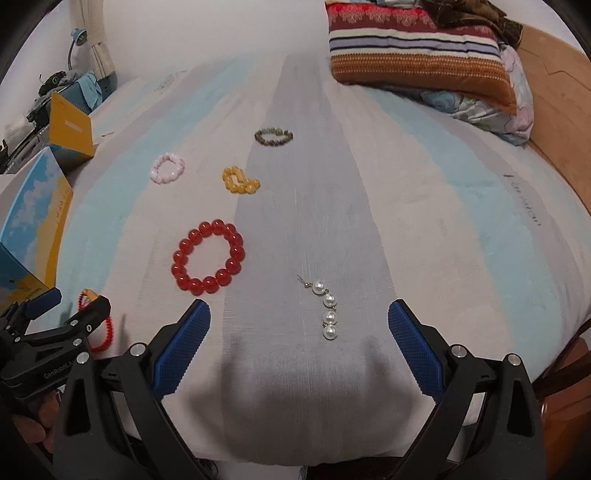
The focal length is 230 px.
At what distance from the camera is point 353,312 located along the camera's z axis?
0.177 m

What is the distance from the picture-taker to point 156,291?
178 millimetres

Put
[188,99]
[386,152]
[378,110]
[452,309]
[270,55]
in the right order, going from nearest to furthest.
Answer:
[452,309] < [386,152] < [378,110] < [188,99] < [270,55]

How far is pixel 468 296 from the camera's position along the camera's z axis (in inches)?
7.09

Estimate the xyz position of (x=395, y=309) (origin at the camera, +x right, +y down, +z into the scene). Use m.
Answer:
(0.049, 0.036, 0.107)

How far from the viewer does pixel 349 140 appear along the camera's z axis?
13.56 inches

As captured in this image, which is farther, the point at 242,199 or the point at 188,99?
the point at 188,99

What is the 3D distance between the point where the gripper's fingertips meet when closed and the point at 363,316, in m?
0.072

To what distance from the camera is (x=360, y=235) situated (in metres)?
0.223

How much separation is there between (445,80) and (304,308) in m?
0.767

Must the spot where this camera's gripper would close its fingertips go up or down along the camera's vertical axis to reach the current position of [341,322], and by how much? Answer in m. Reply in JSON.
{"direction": "down", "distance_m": 0.029}

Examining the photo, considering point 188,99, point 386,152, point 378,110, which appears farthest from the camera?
point 188,99

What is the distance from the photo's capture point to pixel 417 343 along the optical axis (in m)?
0.078

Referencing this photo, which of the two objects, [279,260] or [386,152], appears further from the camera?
[386,152]

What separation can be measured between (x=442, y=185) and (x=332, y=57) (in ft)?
2.176

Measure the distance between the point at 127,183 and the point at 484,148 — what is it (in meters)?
0.757

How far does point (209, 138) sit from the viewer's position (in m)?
0.345

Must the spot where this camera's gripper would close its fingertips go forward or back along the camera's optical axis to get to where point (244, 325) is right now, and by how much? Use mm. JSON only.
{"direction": "forward", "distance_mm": 39}

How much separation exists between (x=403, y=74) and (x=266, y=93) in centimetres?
44.0

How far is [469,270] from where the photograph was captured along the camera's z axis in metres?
0.198

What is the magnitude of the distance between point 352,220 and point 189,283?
172 mm

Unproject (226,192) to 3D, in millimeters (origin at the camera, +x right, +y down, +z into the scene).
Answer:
(-89, -56, 255)

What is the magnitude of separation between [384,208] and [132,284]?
0.285 metres

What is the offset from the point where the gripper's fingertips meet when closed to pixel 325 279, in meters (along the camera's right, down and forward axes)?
(0.020, -0.003, 0.066)

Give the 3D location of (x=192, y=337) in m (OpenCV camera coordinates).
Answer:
(-0.050, 0.045, 0.089)

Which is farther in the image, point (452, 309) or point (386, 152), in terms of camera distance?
point (386, 152)

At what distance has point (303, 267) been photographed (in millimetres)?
202
